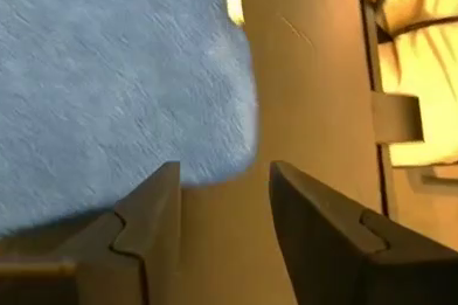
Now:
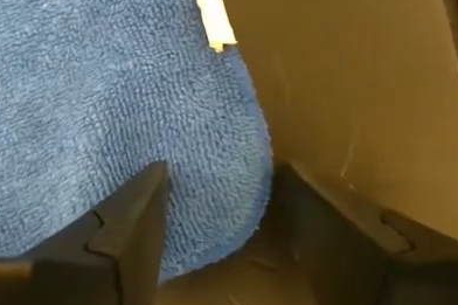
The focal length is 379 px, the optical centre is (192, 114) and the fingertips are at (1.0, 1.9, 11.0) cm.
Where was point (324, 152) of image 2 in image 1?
[285, 107]
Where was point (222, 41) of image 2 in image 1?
[233, 16]
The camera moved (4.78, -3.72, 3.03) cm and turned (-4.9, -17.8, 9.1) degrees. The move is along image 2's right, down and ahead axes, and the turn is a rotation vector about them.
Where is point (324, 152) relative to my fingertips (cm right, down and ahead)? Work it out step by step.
In image 1: (285, 107)
Lens distortion: small
Without the rotation = (285, 107) rotated by (4.9, 17.8, -9.1) degrees = (420, 44)
Disparity in y = 44 - 152 = -108 px
Pixels from centre = 44 - 114 = -70 px
Depth = (focal length · move down - pixels from centre · move ahead) / disparity = (379 · (-3.72) - (-70) · 3.03) / (-108) = (-1409.88 - (-212.1)) / (-108) = -1197.78 / (-108) = 11.1 cm
Right of the camera = (x - centre x) · depth / focal length = (324 - 192) · 11.1 / 379 = 3.9 cm
Down from the camera = (y - centre y) · depth / focal length = (152 - 114) · 11.1 / 379 = 1.1 cm
From the fingertips = (right, down, depth) - fingertips = (3.9, 1.1, 11.1) - (1.0, 1.9, 11.0) = (2.9, -0.8, 0.1) cm
Would closing now pinch that exact spot? maybe
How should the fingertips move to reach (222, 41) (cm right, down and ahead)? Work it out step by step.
In image 1: (233, 16)
Lens distortion: small
Without the rotation = (233, 16) rotated by (4.9, 17.8, -9.1) degrees = (342, -45)
Disparity in x = 342 - 222 = 120 px
Pixels from centre = 342 - 192 = 150 px
Depth = (focal length · move right - pixels from centre · move ahead) / disparity = (379 · 4.78 - 150 · 3.03) / 120 = (1811.62 - 454.5) / 120 = 1357.12 / 120 = 11.3 cm
Right of the camera = (x - centre x) · depth / focal length = (222 - 192) · 11.3 / 379 = 0.9 cm
Down from the camera = (y - centre y) · depth / focal length = (41 - 114) · 11.3 / 379 = -2.2 cm
From the fingertips = (right, down, depth) - fingertips = (0.9, -2.2, 11.3) - (1.0, 1.9, 11.0) = (-0.1, -4.1, 0.3) cm
Would closing now pinch that exact spot? no
